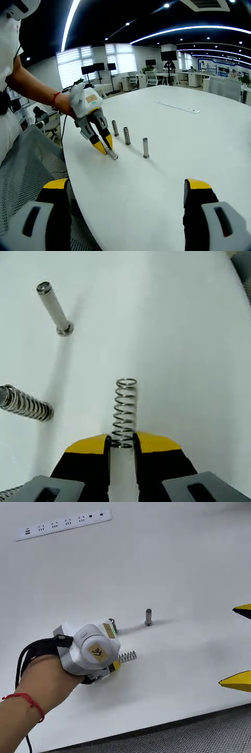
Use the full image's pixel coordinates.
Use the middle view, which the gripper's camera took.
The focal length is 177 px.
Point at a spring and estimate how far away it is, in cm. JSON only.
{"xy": [124, 408], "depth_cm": 13.4}
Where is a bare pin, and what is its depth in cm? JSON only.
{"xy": [53, 308], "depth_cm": 13.7}
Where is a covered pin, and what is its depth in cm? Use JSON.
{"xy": [23, 403], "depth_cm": 9.8}
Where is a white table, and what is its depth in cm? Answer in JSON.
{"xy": [179, 299], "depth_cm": 18.0}
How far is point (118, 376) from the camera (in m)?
0.146
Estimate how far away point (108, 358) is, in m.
0.154
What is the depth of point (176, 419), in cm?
12.7
